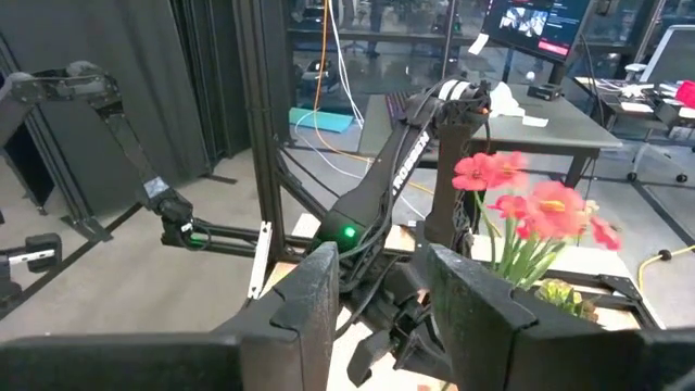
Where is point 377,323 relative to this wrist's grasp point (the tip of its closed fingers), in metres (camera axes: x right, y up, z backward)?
(0.015, -0.126, -0.285)

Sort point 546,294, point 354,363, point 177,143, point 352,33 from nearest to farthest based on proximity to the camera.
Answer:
point 354,363 < point 546,294 < point 177,143 < point 352,33

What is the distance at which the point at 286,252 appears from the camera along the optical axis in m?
0.777

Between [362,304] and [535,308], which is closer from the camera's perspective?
[535,308]

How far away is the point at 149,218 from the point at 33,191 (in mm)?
727

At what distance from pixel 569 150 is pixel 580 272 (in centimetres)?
44.0

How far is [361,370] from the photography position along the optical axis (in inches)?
13.51

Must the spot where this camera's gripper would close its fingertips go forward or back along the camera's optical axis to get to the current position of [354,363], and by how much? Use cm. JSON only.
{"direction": "forward", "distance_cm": 23.9}

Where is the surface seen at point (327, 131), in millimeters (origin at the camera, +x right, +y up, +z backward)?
(-273, 637, -3528)

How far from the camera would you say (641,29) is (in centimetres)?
302.5

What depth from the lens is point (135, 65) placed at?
2.002 meters

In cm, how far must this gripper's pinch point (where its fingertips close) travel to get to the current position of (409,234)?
76.7

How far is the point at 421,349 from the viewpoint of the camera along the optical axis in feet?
1.233

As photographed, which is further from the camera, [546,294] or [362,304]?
[546,294]

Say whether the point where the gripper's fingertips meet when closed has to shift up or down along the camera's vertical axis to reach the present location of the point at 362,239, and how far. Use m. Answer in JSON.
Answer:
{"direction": "down", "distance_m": 0.032}

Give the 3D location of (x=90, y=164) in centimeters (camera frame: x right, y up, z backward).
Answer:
(-153.4, 17.9, -201.1)

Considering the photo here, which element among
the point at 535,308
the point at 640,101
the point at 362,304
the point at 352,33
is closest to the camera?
the point at 535,308

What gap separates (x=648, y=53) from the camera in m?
3.052

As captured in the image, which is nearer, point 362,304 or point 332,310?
point 332,310

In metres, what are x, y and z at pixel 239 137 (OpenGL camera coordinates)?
(-0.982, 0.494, -2.984)

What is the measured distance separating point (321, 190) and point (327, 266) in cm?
255.8

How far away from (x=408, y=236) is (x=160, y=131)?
2063 millimetres

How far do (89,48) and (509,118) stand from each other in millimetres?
2059

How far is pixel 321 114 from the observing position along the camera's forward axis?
3606mm

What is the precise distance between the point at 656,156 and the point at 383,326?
12.314 ft

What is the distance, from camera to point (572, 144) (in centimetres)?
102.3

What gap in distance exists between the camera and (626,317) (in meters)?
0.655
